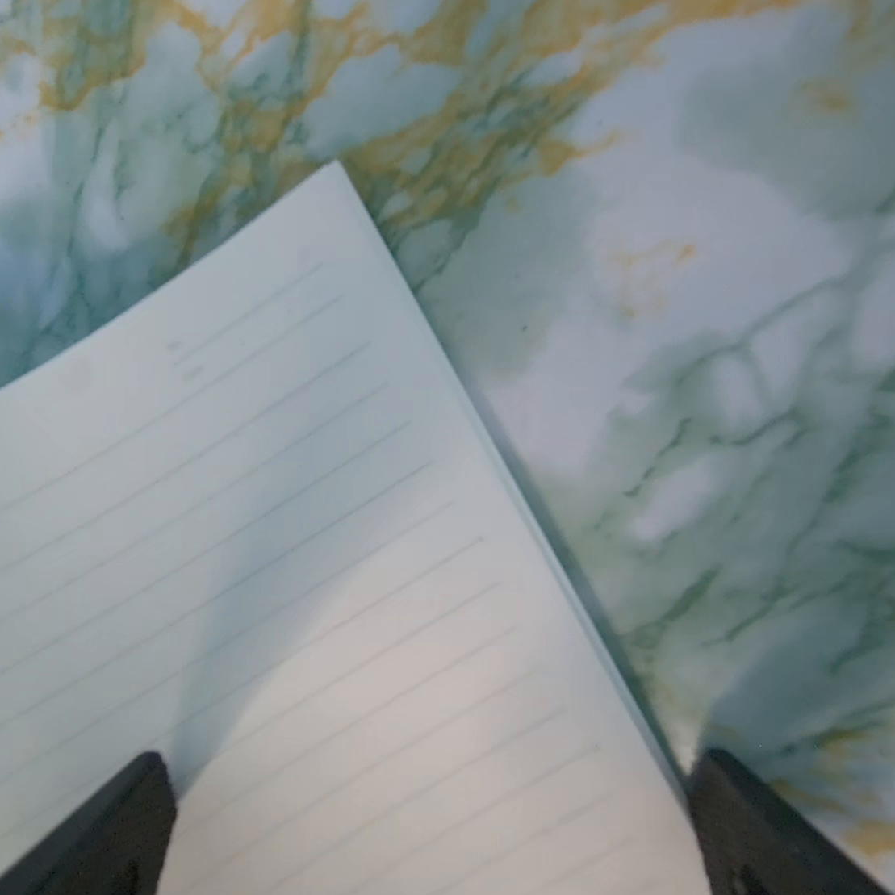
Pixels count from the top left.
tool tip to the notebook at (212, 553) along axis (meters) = 0.032
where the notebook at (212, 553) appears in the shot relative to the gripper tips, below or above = above
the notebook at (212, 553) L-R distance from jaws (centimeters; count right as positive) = -4.2
